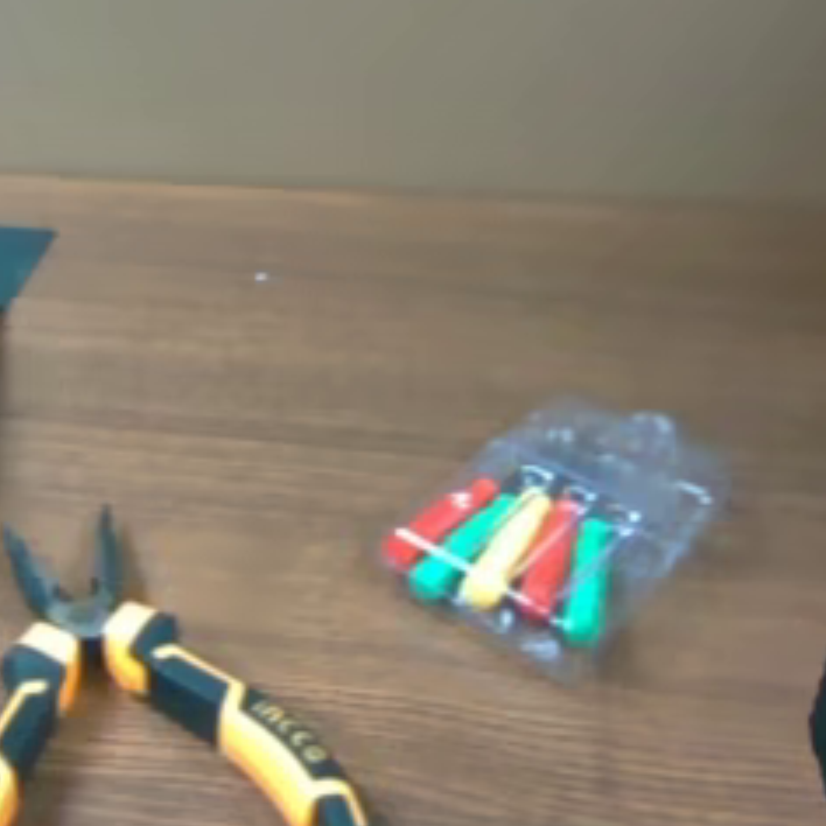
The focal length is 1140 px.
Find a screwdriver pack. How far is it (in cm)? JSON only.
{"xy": [568, 519], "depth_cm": 36.5}
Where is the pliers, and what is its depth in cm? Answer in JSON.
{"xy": [99, 628], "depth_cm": 32.4}
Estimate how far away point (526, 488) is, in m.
0.379
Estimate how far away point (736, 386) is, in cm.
46.4
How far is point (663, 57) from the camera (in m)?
0.590
